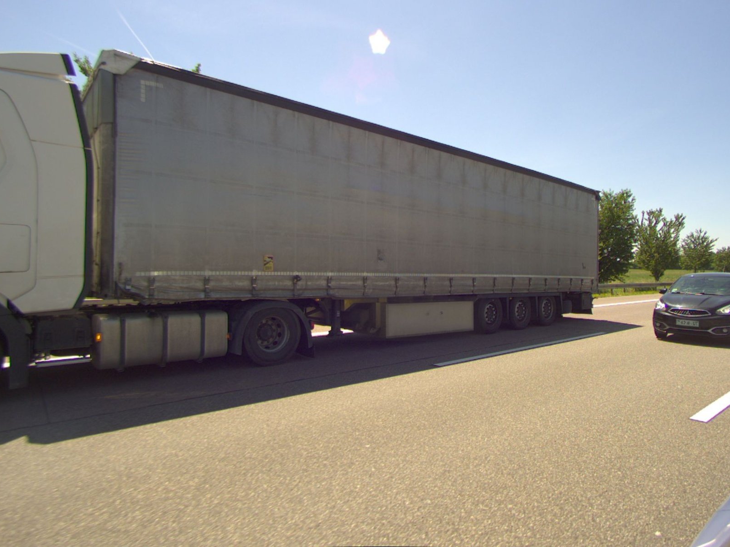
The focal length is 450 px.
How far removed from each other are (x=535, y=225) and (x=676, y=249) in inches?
1824

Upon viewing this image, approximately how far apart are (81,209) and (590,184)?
13.1 m

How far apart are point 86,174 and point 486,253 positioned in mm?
7849

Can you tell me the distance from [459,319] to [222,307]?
5184mm

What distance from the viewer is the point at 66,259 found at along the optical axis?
5.51 m

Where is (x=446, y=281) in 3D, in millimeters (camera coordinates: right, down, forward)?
(1755, 151, 9595)

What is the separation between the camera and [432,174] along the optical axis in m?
9.26

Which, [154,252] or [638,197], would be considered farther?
[638,197]

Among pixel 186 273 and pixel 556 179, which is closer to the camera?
pixel 186 273

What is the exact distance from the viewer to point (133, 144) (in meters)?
5.92

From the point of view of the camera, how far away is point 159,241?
6.10 metres

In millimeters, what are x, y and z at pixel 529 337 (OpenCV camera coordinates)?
(3626, 1353, 9827)

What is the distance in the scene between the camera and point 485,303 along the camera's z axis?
1049 centimetres

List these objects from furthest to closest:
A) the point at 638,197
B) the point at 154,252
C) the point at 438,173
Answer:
the point at 638,197 → the point at 438,173 → the point at 154,252

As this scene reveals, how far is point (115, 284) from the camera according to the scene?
5808 millimetres

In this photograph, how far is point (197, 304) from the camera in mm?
7789

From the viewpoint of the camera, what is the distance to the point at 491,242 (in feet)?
34.5

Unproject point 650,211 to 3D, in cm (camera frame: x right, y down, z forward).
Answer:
(3205, -663, 4932)

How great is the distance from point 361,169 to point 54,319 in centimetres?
502

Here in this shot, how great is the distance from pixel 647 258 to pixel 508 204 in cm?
4709

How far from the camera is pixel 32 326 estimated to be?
530 centimetres

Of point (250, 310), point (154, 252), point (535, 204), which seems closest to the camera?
point (154, 252)

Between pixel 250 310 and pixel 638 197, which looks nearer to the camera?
pixel 250 310
